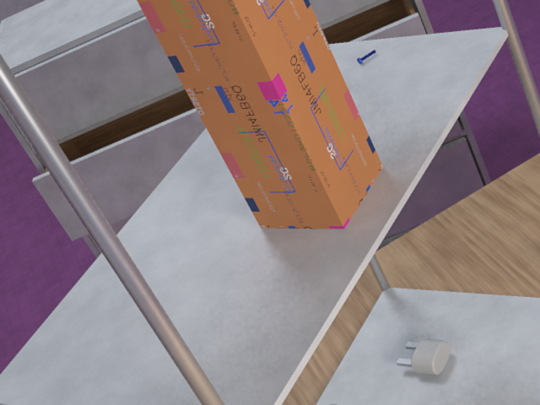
Prompt: So how far away from us is the spot at pixel (407, 403) in this picture?
(A) 10.2 cm (B) 47.2 cm (C) 101.8 cm (D) 21.9 cm
Response: C

Prompt: So how far away from us is the plug seen at (427, 356) in this picture?
(A) 28.4 cm (B) 43.5 cm (C) 66.7 cm (D) 102.4 cm
Response: D

Prompt: So how far away from us is the spot at pixel (529, 375) in this picture?
(A) 1025.7 cm (B) 98.3 cm (C) 469.3 cm (D) 214.7 cm
Response: B

Prompt: So how far away from us is the spot at pixel (332, 116) in this picture?
(A) 71.9 cm (B) 29.2 cm (C) 45.8 cm (D) 112.7 cm
Response: A

Prompt: So how far away from us is the spot at pixel (112, 301) in this picture?
(A) 151.5 cm (B) 78.1 cm
Response: B

